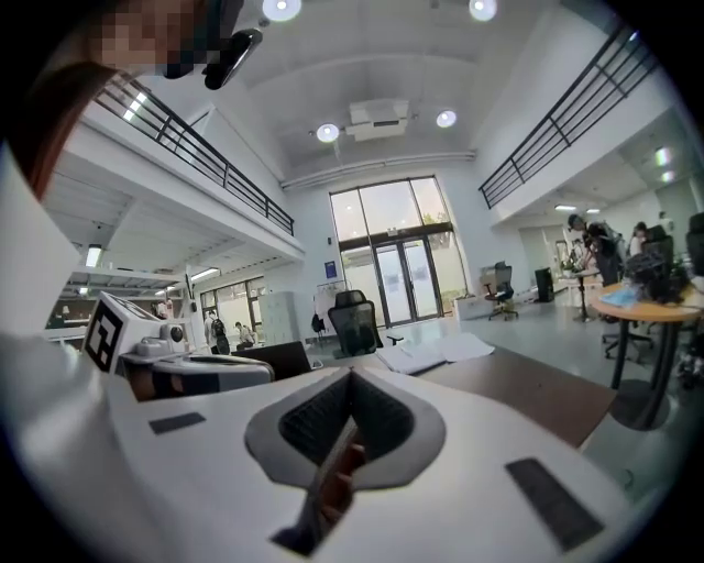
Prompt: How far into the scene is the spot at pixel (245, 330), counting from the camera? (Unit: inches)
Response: I'd say 159.1 in.

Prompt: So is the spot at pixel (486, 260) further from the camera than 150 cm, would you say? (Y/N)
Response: Y

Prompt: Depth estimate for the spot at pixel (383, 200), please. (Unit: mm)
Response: The camera is 4408 mm from the spot at pixel (383, 200).

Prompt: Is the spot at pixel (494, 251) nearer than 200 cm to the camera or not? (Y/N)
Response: N

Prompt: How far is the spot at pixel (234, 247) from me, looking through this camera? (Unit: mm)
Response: 2566 mm, roughly.

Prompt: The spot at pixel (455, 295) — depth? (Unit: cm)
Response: Somewhere near 412.0 cm.

